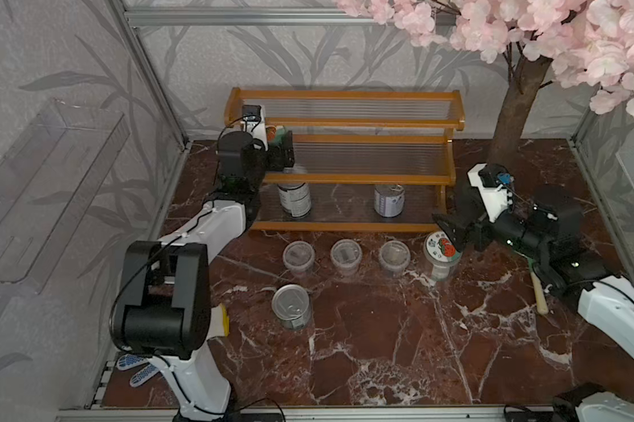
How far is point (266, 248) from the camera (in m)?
0.996
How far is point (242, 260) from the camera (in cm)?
98.2
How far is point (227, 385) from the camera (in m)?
0.664
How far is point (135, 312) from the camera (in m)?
0.488
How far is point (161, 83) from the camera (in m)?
1.103
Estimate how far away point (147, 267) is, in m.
0.498
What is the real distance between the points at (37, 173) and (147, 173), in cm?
37.5
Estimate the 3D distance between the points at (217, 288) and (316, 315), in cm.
23.4
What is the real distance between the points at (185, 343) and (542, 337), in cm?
70.6
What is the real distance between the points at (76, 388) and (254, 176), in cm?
56.8
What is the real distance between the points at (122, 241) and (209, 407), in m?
0.549
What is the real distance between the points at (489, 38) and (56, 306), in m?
0.893
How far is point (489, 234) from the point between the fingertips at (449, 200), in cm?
10.6
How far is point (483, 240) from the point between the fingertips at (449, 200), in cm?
10.8
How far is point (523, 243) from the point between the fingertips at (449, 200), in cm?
16.2
